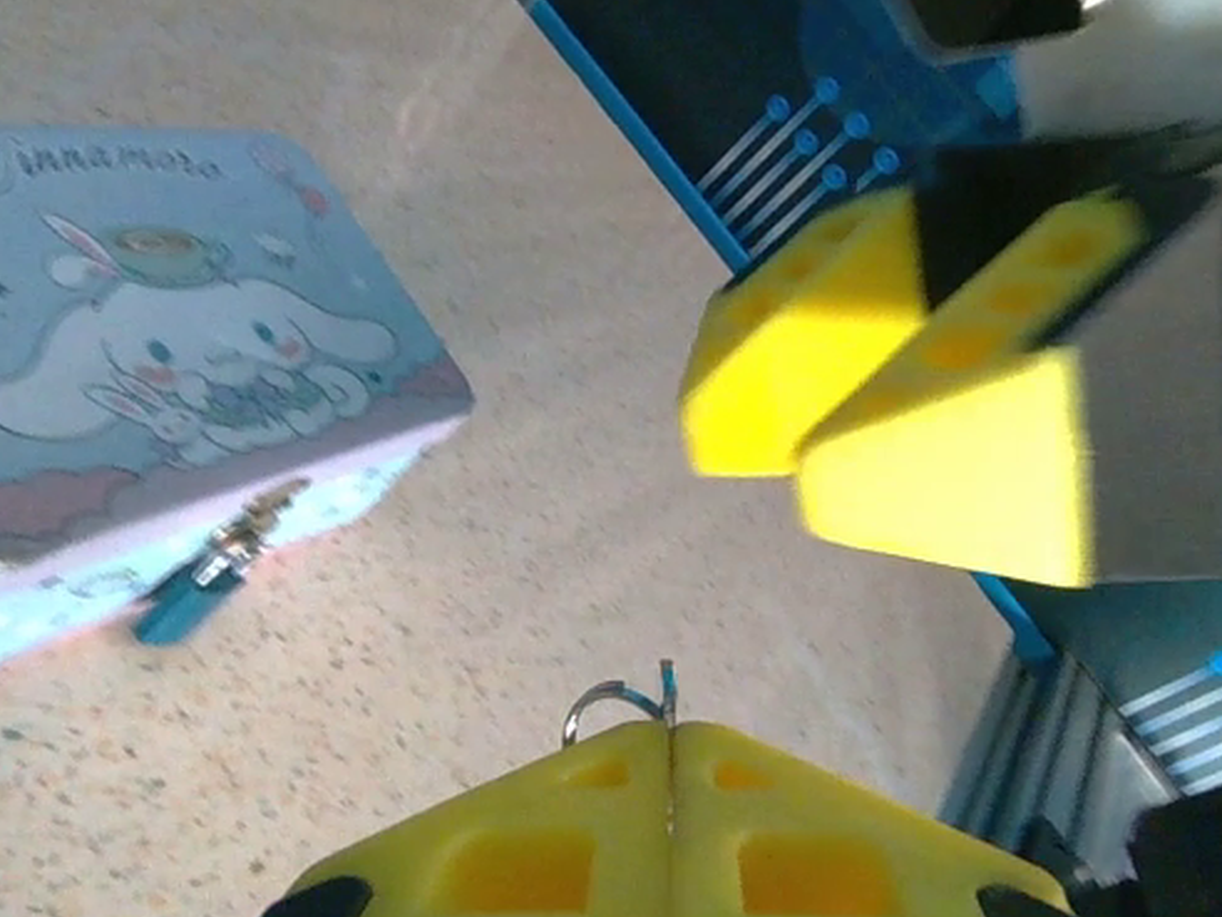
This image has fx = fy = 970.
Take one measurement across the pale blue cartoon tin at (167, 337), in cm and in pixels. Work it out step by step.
Actual span ≈ 14.4 cm
Edges: (167, 132), (167, 582)
Span in pixels = 582 - 132 = 450 px
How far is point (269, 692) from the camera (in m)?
0.307
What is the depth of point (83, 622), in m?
0.273
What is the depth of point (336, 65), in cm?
55.1
